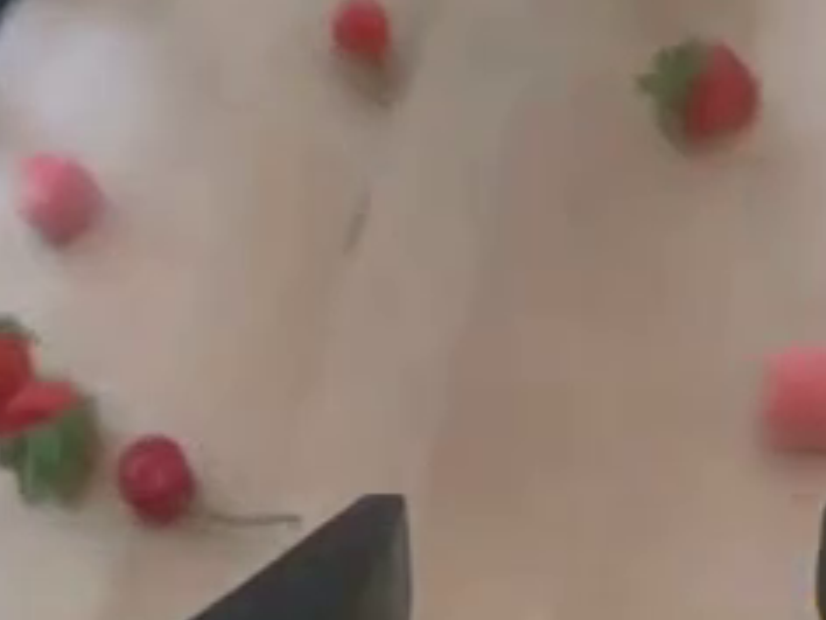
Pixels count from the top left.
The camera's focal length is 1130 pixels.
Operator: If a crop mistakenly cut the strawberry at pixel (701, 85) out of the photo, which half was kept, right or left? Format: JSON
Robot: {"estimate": "left"}
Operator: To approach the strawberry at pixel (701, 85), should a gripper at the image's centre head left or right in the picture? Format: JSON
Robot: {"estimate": "right"}
